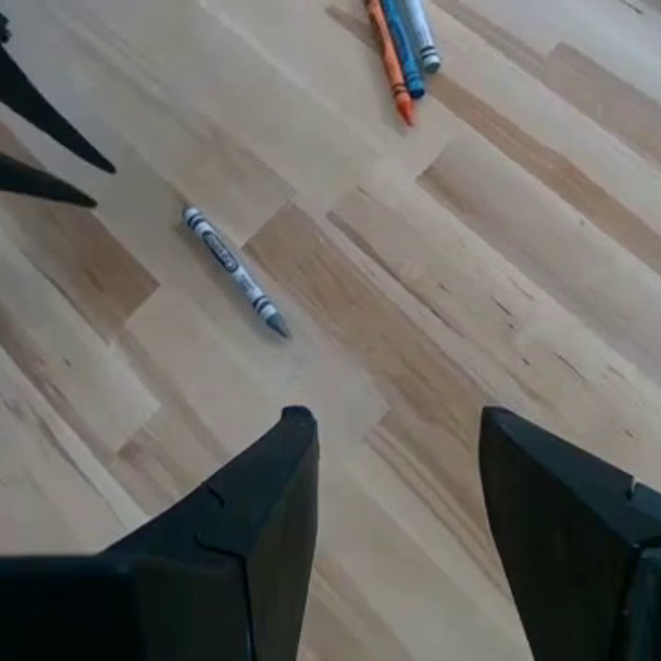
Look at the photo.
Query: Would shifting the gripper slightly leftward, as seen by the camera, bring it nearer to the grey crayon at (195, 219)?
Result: yes
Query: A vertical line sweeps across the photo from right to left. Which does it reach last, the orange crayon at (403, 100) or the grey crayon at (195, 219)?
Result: the grey crayon
